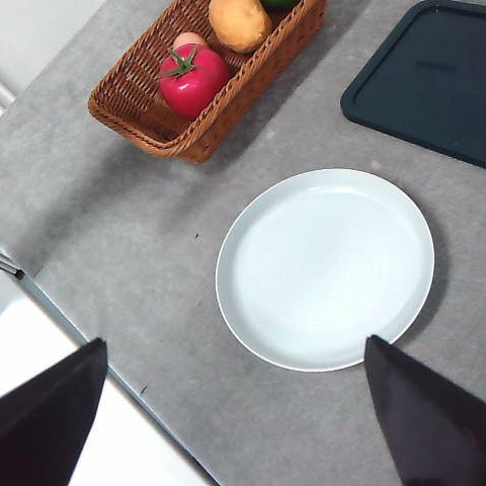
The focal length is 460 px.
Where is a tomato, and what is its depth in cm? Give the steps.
Pixel: (192, 71)
Opposite edges: (168, 104), (211, 51)
Span in the image = sqrt((211 - 168)**2 + (104 - 51)**2) = 68 px
True span ~ 7.3 cm
Distance = focal length * true span / span in the image = 460 * 7.3 / 68 = 49.4 cm
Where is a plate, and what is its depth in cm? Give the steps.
Pixel: (325, 263)
Opposite edges: (228, 327), (419, 211)
Span in the image = sqrt((419 - 228)**2 + (327 - 211)**2) = 223 px
True span ~ 18.5 cm
Distance = focal length * true span / span in the image = 460 * 18.5 / 223 = 38.2 cm
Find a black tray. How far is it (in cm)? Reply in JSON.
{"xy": [456, 83], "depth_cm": 42.6}
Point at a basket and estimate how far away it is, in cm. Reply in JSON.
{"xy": [125, 100], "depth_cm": 58.5}
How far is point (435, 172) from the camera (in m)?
0.40
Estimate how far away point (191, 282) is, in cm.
45.2
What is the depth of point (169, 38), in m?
0.59
